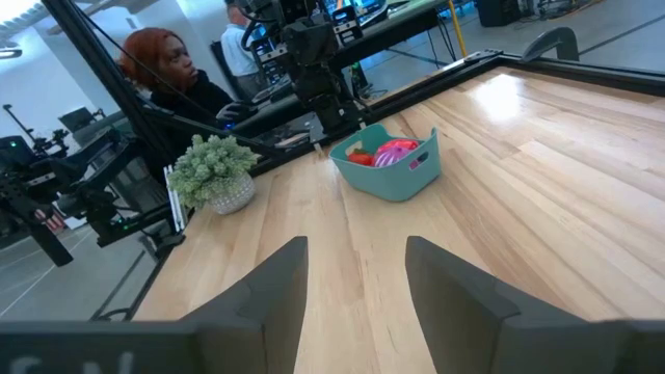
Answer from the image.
| the spot at (117,226) z distance from camera | 824 mm |
| distance to the spot at (50,63) minus distance to the spot at (123,88) | 3921 mm |
| the spot at (539,50) distance from viewpoint | 590 mm |
| the spot at (266,129) observed depth | 1088 mm |
| measured depth of the spot at (348,122) | 728 mm |
